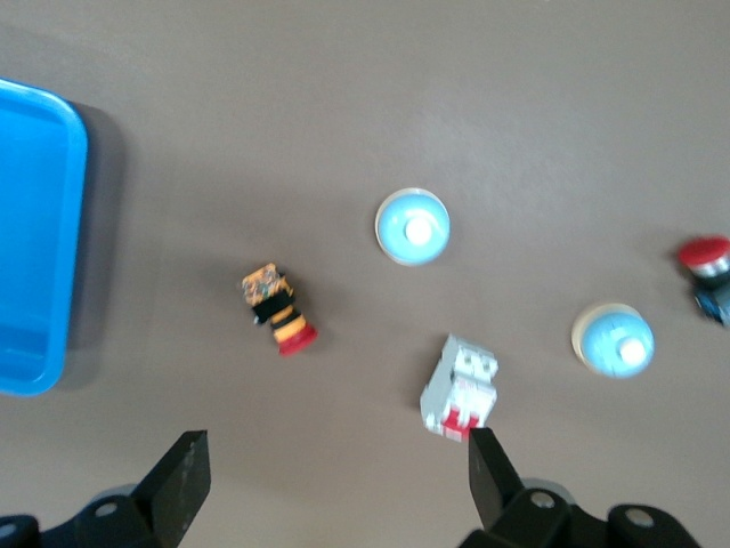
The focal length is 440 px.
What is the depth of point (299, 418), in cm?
42.9
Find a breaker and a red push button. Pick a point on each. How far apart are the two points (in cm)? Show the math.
Breaker: pixel (459, 387), depth ≈ 35.5 cm
Red push button: pixel (705, 259), depth ≈ 36.5 cm
Offset in the image plane ≈ 23.3 cm
Depth offset = 36.5 - 35.5 = 1.0 cm
Straight-line distance = √(offset in the image plane² + depth offset²) = √(23.3² + 1.0²) = 23.3 cm
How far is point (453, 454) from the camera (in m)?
0.44
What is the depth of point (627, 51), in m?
0.36
